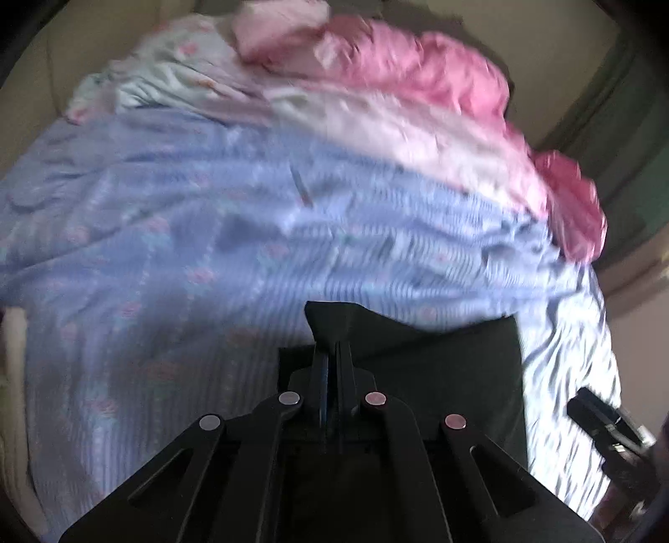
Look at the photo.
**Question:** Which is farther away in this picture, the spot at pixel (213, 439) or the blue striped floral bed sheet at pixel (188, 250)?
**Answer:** The blue striped floral bed sheet at pixel (188, 250).

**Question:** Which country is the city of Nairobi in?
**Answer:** Kenya

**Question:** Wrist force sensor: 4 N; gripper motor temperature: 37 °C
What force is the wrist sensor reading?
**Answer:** The wrist force sensor reads 4 N.

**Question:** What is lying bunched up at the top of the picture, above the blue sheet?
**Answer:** It is a crumpled piece of shiny pink fabric.

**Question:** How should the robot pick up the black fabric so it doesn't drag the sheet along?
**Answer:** Pinch only the black layer, lift slowly

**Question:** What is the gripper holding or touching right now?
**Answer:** Black fabric

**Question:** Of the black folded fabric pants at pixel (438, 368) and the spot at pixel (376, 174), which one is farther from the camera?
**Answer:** The spot at pixel (376, 174).

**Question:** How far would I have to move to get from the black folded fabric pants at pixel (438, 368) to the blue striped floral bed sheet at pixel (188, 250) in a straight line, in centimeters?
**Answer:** 21.5 centimeters.

